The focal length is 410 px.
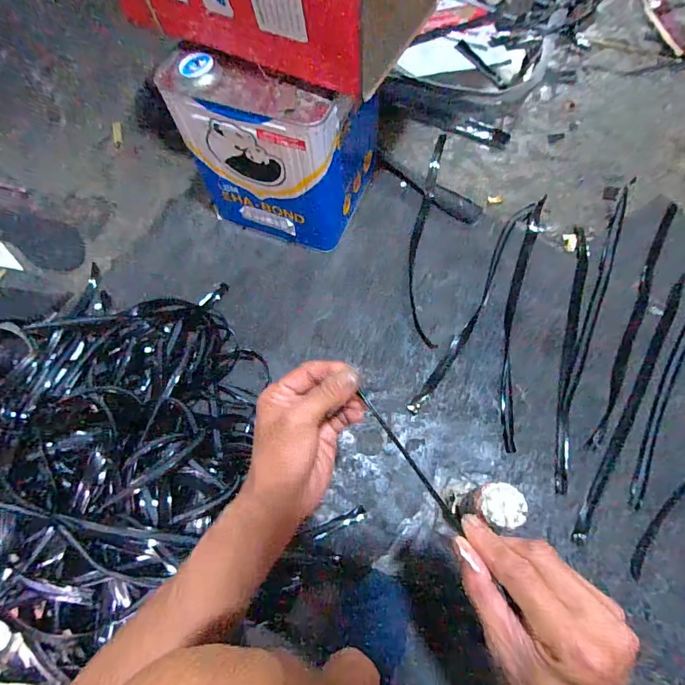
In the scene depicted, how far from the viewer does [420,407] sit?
0.610 metres

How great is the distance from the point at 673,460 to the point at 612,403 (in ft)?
0.329

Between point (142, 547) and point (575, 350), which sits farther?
point (575, 350)

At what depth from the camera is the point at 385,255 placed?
2.307 feet

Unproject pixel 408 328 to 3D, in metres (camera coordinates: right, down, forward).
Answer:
(0.107, -0.023, 0.663)

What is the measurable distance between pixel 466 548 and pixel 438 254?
0.515 metres

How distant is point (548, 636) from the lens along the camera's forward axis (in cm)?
22.6

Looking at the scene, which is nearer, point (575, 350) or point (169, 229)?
point (575, 350)

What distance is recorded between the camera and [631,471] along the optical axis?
1.868 ft

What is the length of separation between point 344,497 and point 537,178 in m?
0.676

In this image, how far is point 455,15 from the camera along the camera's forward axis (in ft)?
3.034

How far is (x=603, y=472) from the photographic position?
573 mm

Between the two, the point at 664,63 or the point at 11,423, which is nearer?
the point at 11,423

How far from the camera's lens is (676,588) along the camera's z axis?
52.4cm

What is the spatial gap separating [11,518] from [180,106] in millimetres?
562

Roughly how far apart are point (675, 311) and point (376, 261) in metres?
0.484

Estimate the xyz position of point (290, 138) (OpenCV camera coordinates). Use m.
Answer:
(-0.063, -0.249, 0.499)

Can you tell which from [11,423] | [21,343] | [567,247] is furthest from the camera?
[567,247]

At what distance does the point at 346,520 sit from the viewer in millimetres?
563

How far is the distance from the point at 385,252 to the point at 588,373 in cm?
37.2

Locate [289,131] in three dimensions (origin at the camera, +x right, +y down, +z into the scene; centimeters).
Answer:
(-6.3, -25.2, 48.8)

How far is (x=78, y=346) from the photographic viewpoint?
620mm

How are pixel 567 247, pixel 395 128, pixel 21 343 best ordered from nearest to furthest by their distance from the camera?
pixel 21 343
pixel 567 247
pixel 395 128
